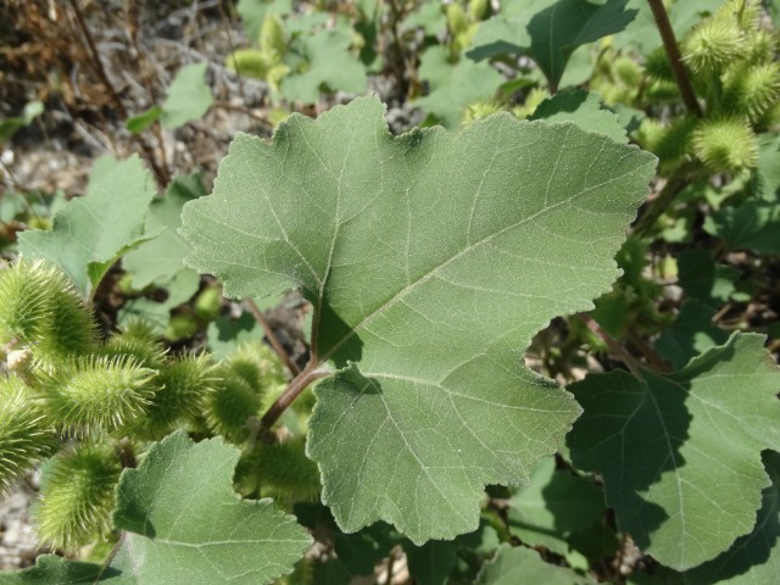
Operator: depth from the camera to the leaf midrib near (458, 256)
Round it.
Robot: about 0.23 meters
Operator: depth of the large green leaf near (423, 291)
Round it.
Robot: about 0.24 meters
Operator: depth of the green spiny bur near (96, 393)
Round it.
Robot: about 0.23 meters
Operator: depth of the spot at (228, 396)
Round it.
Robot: about 0.26 meters
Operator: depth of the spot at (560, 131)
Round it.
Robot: about 0.22 meters
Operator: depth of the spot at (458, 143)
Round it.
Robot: about 0.23 meters
